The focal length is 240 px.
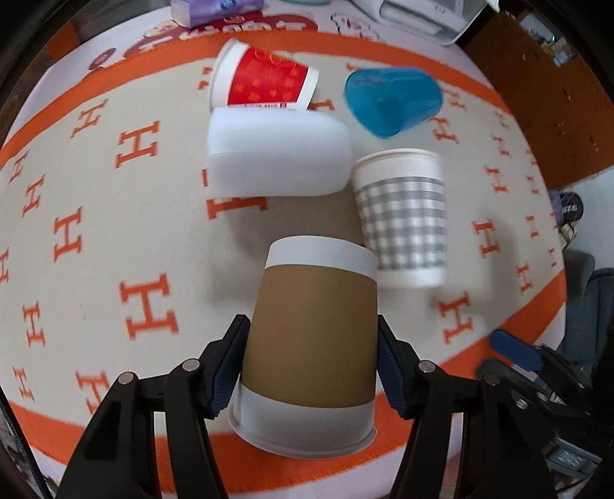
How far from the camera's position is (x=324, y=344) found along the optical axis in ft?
0.258

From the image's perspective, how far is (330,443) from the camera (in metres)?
0.066

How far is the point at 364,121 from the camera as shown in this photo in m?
0.201

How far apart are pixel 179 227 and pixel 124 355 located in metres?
0.114

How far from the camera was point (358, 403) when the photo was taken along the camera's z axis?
2.93 inches

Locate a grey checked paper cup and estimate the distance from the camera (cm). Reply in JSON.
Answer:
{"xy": [403, 219], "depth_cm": 13.3}

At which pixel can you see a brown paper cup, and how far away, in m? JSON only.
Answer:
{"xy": [310, 337], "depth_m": 0.079}

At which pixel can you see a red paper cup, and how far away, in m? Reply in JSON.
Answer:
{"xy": [264, 79], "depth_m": 0.134}

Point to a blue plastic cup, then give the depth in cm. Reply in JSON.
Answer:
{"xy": [390, 99], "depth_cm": 15.8}

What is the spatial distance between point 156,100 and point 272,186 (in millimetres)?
183

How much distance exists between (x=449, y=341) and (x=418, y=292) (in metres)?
0.066

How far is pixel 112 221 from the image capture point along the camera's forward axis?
14.7 centimetres

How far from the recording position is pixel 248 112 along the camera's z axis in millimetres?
123

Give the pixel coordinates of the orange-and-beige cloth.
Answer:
(95, 230)

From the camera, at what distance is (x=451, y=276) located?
0.658ft

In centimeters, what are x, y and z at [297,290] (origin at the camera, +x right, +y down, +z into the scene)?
(-0.3, 1.1, 8.6)

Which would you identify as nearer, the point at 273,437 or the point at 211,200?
the point at 273,437

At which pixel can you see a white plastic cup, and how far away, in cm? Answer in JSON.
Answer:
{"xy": [276, 153], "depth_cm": 13.0}

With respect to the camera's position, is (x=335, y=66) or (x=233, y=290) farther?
(x=335, y=66)

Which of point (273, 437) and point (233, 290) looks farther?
point (233, 290)

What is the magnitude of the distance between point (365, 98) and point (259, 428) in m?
0.250

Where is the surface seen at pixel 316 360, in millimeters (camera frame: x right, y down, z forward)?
(4, 34, 76)

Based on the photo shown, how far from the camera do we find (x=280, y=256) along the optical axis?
3.81 inches
